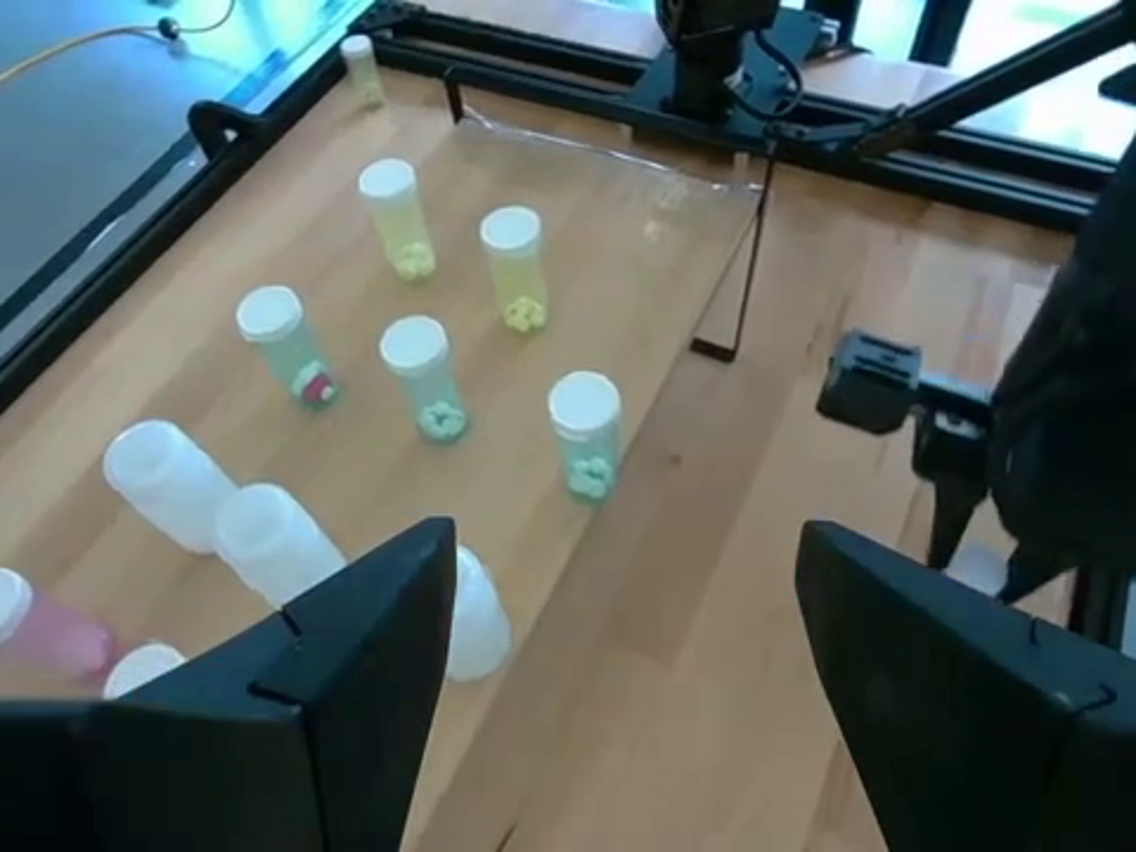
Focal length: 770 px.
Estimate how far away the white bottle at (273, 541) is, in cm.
26.8
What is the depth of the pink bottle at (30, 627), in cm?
27.1
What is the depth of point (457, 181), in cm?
44.9
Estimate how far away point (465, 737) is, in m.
0.282
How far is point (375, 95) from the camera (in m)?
0.738
